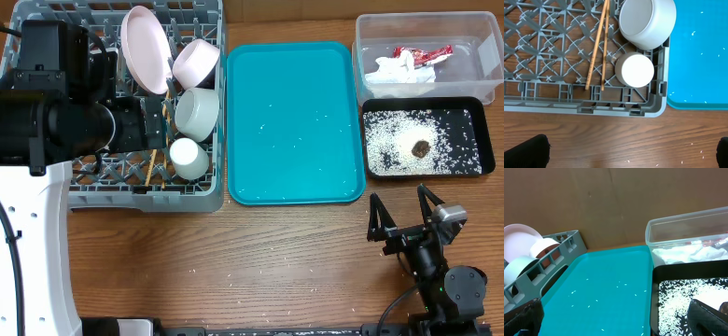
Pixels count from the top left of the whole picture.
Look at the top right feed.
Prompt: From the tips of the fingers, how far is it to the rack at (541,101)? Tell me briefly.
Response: Distance from the claw tips to the rack at (541,101) is estimated at 31.5 centimetres.

